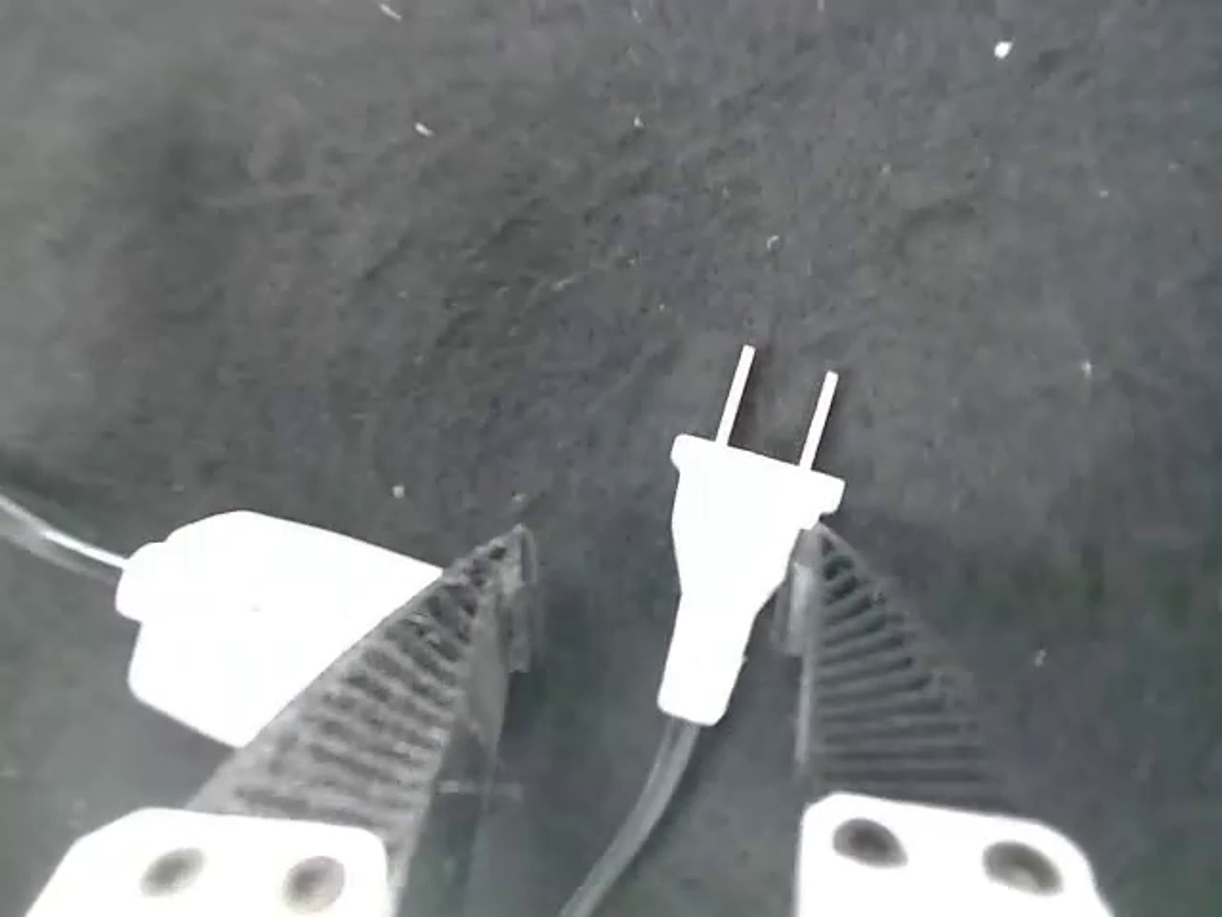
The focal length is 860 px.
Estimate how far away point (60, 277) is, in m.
0.140
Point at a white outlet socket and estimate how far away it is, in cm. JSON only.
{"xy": [258, 619], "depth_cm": 12.6}
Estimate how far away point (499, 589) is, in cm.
11.6
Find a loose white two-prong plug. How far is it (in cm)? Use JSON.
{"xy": [736, 554], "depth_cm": 12.6}
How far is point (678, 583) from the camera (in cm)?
13.2
